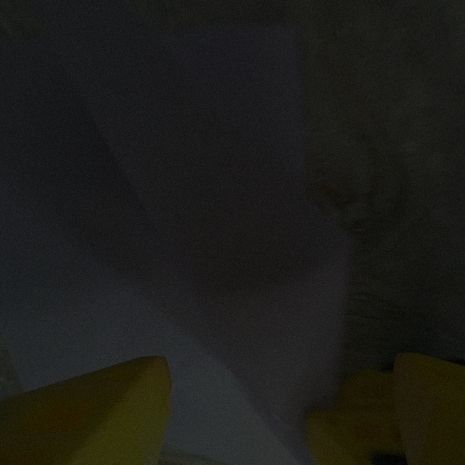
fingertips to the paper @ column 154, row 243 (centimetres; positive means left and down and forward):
+3.8, -1.9, +3.4
